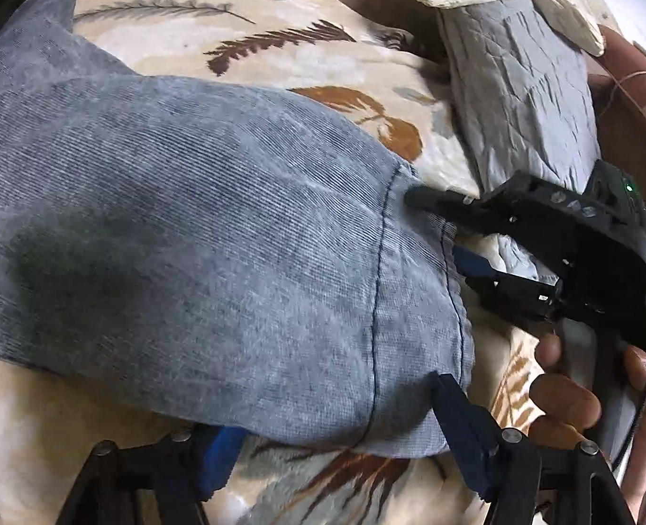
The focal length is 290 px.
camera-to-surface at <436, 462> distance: 13.7 centimeters.
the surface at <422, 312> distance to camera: 12.9 centimeters.
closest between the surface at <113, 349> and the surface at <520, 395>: The surface at <113, 349>.
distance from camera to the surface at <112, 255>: 7.4 centimeters.
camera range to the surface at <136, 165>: 8.2 centimeters.
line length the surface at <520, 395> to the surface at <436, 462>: 12.1 centimeters.
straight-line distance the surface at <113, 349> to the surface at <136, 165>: 6.0 centimeters.
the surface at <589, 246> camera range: 8.1 centimeters.
